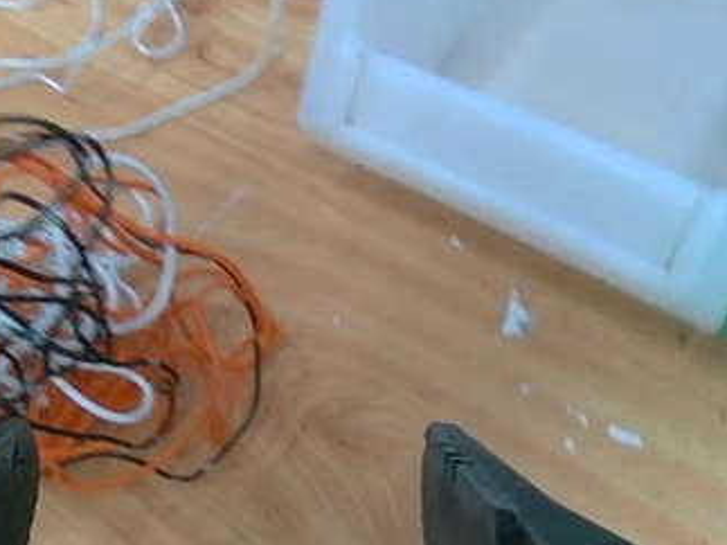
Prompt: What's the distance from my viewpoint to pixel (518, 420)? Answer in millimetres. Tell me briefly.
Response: Relative to the camera, pixel (518, 420) sits at a depth of 248 mm.

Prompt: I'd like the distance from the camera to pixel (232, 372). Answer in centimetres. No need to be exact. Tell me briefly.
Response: The estimated depth of pixel (232, 372) from the camera is 26 cm.

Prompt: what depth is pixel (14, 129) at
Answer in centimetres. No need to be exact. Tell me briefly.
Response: The distance from the camera to pixel (14, 129) is 32 cm.

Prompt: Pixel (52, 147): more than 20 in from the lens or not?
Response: No.

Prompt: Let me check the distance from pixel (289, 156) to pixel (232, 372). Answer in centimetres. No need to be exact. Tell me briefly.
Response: Going straight from pixel (289, 156) to pixel (232, 372) covers 7 cm.

